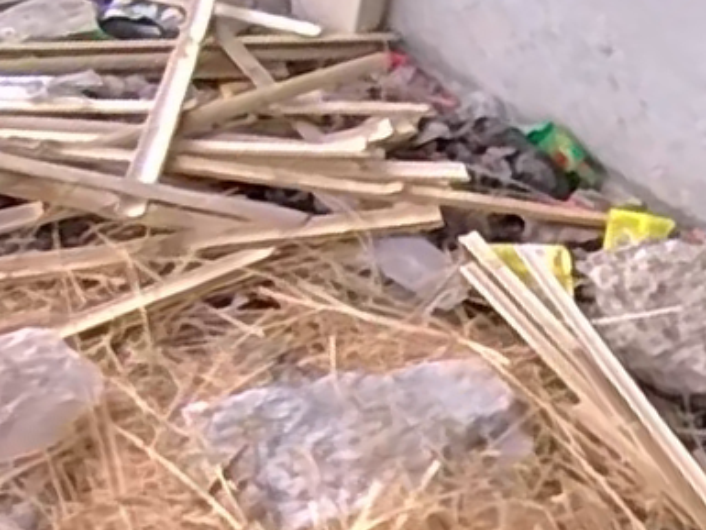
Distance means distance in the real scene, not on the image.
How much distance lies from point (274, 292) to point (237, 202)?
0.150 meters

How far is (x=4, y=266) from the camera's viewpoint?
1331mm

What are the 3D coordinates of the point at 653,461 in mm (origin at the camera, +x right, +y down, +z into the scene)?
(311, 202, 1259)

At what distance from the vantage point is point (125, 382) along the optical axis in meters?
1.192

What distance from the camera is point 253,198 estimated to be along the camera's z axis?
1.452m

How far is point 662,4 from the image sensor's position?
58.28 inches

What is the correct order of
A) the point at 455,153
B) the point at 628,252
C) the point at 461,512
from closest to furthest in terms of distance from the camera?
1. the point at 461,512
2. the point at 628,252
3. the point at 455,153

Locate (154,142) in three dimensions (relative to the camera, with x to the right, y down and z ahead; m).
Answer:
(-0.256, -0.158, 1.445)

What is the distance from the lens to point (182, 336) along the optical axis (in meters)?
1.317

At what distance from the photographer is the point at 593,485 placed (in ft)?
3.803

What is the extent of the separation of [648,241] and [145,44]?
76.9cm

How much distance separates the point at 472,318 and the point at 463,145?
38.0cm

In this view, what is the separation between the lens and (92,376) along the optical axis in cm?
118.0

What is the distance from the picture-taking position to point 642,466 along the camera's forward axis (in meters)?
1.237

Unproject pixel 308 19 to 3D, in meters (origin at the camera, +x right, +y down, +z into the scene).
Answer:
(-0.069, -0.390, 1.781)

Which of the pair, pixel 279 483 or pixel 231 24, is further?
pixel 231 24

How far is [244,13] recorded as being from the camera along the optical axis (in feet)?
5.743

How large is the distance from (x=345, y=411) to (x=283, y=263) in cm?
26.7

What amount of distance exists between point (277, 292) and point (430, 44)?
1.851ft

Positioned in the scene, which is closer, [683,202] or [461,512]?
[461,512]

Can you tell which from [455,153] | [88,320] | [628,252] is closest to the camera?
[88,320]

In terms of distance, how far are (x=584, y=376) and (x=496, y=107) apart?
490 mm
